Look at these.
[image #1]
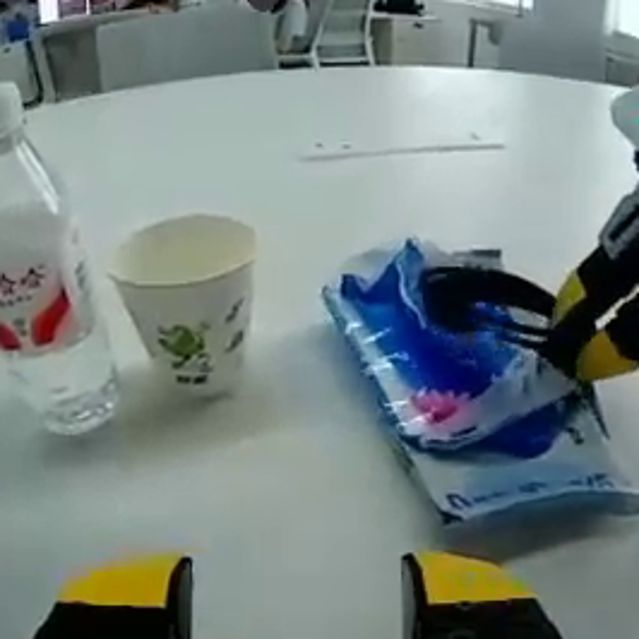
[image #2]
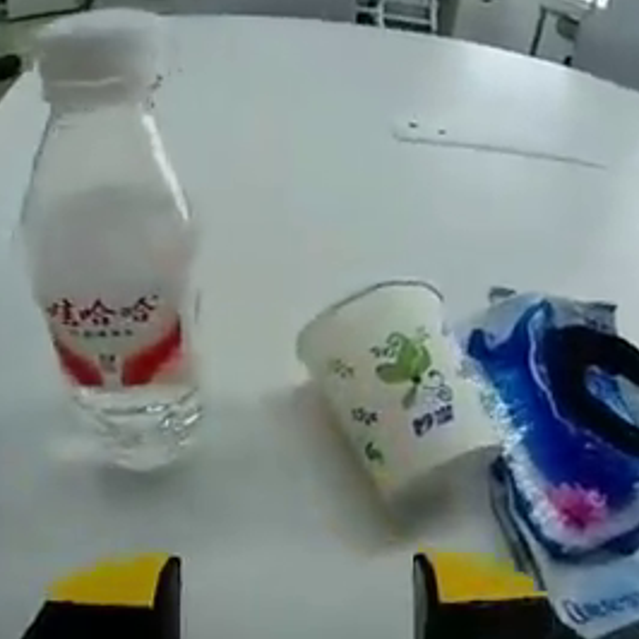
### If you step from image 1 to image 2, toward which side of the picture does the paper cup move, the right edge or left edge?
right edge

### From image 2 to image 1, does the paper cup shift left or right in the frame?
left

